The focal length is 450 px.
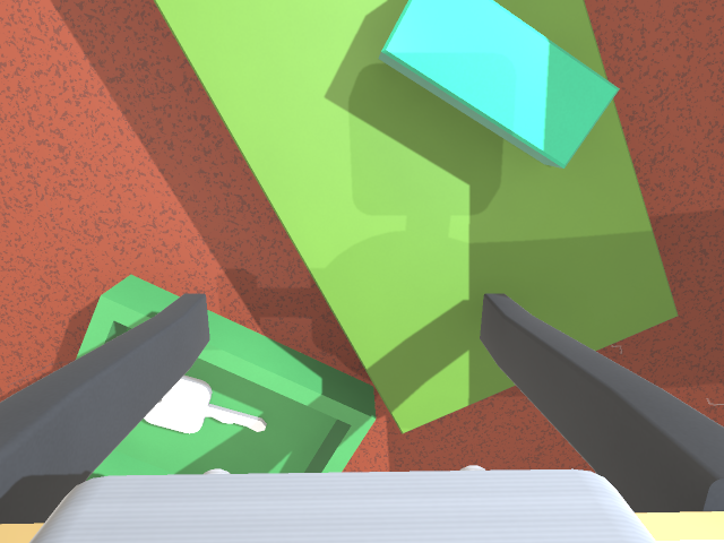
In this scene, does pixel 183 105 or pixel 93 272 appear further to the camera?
pixel 93 272

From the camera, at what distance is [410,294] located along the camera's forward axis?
0.165 meters

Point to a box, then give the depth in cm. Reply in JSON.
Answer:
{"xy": [424, 194], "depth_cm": 15.3}

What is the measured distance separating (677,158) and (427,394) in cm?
13.9

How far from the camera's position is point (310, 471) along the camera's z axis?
0.705 ft

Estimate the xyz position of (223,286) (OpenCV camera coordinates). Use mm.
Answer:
(-60, 7, 195)

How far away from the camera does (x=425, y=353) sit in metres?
0.173

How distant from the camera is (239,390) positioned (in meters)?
0.208

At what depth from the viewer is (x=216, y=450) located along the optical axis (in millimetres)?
219

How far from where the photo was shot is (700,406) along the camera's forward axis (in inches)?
8.67

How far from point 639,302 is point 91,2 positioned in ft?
0.745

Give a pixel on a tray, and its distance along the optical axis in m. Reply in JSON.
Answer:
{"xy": [235, 444], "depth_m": 0.218}

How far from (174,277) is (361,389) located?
96 millimetres

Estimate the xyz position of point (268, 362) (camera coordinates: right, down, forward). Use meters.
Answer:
(-0.039, 0.038, 0.186)

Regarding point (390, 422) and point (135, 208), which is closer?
point (135, 208)

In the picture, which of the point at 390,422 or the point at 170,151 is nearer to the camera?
the point at 170,151

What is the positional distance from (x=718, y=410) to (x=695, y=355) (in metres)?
0.036

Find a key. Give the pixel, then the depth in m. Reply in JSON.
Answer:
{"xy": [195, 408], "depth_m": 0.207}

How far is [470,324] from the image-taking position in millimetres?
169

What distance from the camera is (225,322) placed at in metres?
0.196

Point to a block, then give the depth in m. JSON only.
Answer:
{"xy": [500, 75], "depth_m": 0.126}
